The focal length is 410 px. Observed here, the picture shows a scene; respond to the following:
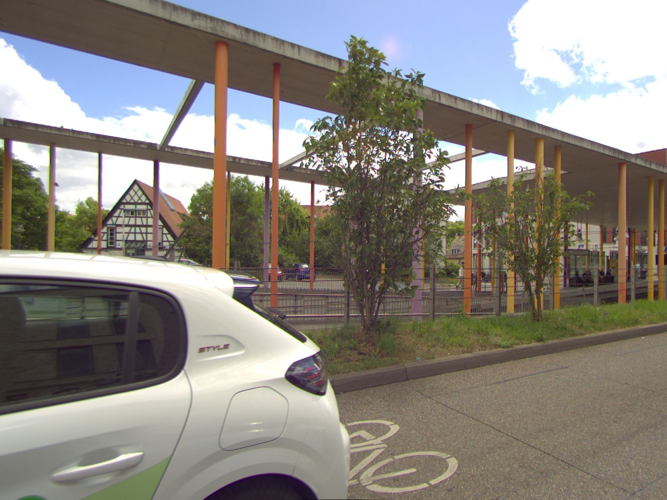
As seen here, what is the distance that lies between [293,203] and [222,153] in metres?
45.2

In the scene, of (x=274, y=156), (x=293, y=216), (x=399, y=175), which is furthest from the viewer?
(x=293, y=216)

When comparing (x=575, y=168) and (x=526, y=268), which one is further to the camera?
(x=575, y=168)

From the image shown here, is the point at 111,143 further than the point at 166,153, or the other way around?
the point at 166,153

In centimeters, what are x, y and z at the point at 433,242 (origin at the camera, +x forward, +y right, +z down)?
(589, 144, -10)

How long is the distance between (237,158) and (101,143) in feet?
19.3

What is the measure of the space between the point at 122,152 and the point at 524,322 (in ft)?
63.2

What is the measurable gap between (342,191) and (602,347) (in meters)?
4.82

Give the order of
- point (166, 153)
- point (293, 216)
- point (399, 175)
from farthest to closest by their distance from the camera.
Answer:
point (293, 216), point (166, 153), point (399, 175)

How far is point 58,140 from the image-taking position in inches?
712

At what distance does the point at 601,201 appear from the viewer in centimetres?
2891

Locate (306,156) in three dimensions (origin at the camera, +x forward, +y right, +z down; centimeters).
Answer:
(621, -41, -136)

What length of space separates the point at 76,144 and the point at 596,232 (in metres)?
43.6

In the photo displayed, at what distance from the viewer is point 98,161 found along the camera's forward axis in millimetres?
19410

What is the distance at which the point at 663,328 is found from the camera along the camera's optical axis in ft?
26.9

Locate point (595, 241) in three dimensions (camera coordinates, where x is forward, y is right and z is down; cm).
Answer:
(4808, 3106, -93)

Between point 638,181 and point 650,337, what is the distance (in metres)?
19.1

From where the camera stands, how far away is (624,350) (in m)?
6.40

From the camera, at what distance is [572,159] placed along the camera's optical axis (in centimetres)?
1823

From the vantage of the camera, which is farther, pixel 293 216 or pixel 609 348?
pixel 293 216

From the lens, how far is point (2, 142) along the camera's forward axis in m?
17.6

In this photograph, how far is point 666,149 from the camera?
55290 millimetres

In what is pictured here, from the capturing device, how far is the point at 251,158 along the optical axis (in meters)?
20.8
